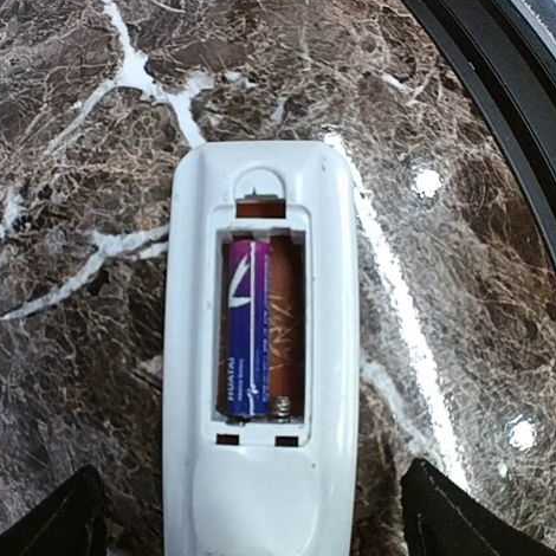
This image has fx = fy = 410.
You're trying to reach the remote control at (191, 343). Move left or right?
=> left
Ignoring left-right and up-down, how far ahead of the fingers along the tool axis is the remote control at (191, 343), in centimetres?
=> 1.8 cm
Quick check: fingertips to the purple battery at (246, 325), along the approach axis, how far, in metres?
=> 0.020 m
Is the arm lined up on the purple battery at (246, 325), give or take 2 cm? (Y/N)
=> N
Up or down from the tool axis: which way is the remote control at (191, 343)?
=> up
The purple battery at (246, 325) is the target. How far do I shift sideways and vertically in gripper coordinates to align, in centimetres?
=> 0.2 cm to the left, 3.7 cm up
